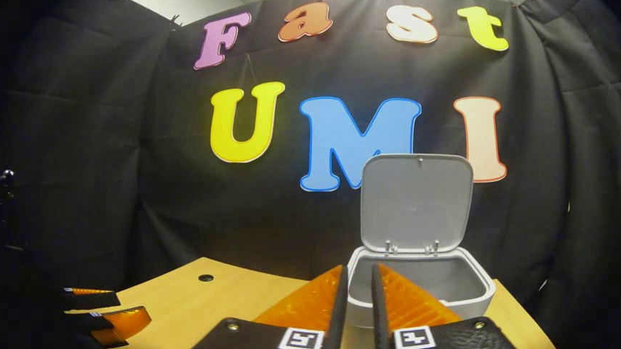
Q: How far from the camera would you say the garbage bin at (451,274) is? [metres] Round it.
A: The camera is 0.34 metres from the garbage bin at (451,274).
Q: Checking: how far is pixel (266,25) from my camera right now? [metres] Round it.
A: Roughly 0.70 metres from the viewpoint.
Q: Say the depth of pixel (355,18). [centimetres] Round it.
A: About 62 centimetres.
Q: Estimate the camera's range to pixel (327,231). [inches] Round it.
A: Pixel (327,231) sits about 25 inches away.
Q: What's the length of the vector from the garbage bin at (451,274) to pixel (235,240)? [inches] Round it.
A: Looks like 25 inches.
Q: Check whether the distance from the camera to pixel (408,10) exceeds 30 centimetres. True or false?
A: true
